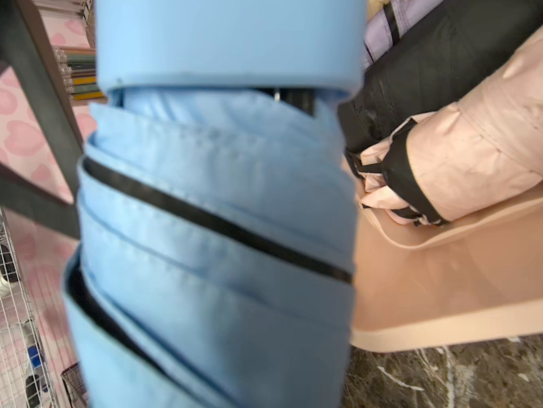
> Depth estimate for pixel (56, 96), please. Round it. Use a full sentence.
The camera is separated from pixel (56, 96) by 8 centimetres.
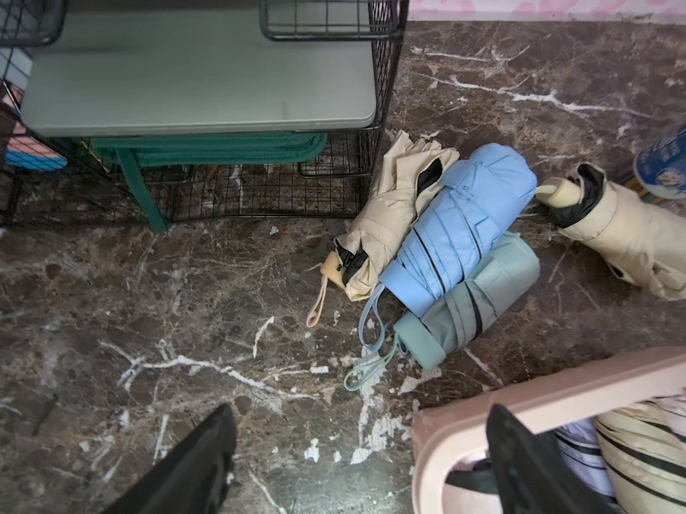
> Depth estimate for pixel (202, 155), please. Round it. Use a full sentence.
The camera is separated from pixel (202, 155) by 24 centimetres.
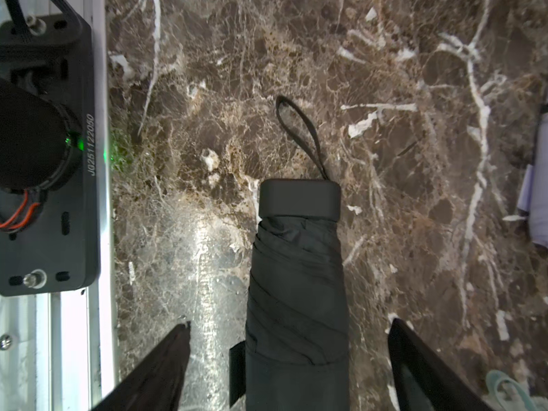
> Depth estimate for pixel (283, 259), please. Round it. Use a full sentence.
The camera is separated from pixel (283, 259) by 14 centimetres.
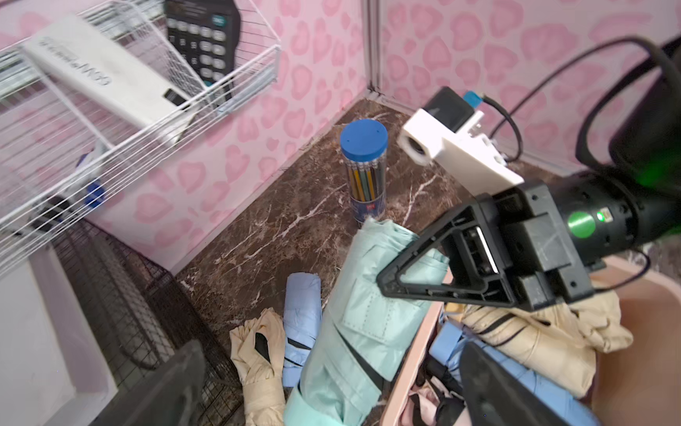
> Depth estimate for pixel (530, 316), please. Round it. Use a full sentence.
The camera is separated from pixel (530, 316) by 33 centimetres.
